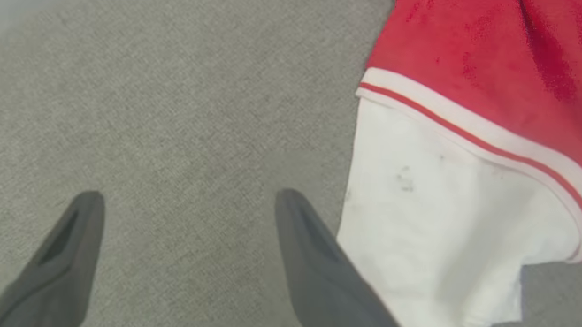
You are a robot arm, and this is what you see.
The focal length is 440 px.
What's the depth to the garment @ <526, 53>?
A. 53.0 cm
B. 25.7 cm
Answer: B. 25.7 cm
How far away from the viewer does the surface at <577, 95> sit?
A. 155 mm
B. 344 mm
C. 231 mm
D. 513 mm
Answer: C. 231 mm
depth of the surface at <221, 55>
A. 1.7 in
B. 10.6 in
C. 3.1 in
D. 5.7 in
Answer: B. 10.6 in
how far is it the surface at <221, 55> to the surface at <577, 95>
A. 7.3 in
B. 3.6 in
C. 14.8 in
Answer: A. 7.3 in
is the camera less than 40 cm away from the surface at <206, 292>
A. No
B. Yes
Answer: B. Yes
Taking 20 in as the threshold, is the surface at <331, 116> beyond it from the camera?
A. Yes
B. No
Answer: B. No
